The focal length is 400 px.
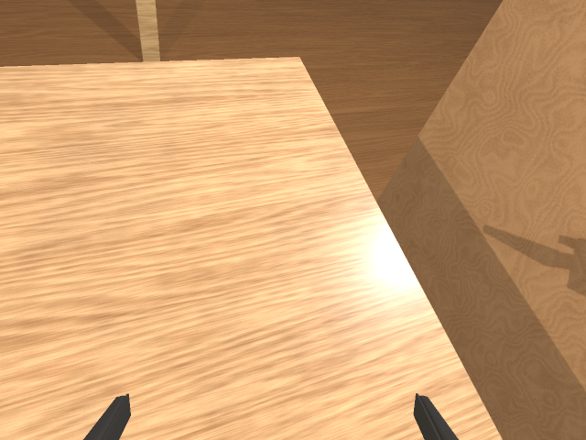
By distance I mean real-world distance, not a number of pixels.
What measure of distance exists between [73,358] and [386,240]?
263mm

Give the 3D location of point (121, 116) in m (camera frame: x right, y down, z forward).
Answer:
(-0.166, -0.100, 0.384)

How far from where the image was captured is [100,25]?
69.43 inches

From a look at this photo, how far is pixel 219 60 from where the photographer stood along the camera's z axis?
18.16 inches

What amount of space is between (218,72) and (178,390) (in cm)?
33.6

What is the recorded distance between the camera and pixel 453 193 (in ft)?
2.28

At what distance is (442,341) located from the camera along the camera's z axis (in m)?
0.32

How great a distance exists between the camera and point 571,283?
0.52 m

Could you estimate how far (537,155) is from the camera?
537 mm

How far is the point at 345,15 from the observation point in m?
2.24

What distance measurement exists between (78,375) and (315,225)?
0.21 metres

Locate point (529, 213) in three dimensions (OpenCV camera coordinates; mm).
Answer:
(335, -10, 564)

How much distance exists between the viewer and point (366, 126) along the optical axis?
1.75m

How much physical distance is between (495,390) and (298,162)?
565 millimetres

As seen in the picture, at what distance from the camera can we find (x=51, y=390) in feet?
0.82

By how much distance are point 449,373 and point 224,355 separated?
0.565 ft

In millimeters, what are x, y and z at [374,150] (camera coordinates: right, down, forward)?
(340, -291, 1669)
